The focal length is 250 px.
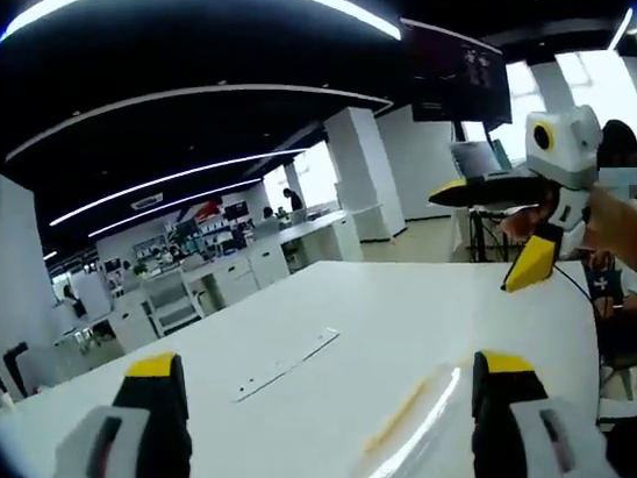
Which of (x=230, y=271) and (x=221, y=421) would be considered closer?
(x=221, y=421)

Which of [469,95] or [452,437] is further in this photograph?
[469,95]

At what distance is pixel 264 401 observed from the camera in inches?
14.99

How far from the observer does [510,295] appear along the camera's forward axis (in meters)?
0.429

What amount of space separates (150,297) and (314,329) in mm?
1939

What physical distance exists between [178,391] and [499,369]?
0.134 m

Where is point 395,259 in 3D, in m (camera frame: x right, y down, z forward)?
(1.019, 0.274, 3.122)

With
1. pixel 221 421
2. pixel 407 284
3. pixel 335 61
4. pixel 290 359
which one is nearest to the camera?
pixel 221 421

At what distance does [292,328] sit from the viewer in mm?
657

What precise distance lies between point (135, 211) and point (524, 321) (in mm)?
6864

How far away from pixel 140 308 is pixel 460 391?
2320mm

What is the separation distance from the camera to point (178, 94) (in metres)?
2.006

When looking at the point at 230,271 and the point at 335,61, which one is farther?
the point at 335,61

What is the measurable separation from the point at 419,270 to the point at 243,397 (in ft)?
2.141

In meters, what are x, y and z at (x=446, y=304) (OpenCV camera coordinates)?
(0.309, 0.156, 0.519)

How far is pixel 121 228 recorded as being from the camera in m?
4.751

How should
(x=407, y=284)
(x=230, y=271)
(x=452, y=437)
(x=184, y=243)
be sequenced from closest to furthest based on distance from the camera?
(x=452, y=437), (x=407, y=284), (x=230, y=271), (x=184, y=243)

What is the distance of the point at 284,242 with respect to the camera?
2669mm

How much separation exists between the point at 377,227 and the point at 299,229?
1583 mm

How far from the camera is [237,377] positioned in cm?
47.6

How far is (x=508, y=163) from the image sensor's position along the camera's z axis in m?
1.088

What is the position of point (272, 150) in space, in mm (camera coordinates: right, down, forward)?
(-1096, -2090, 5487)

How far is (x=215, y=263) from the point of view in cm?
253.9
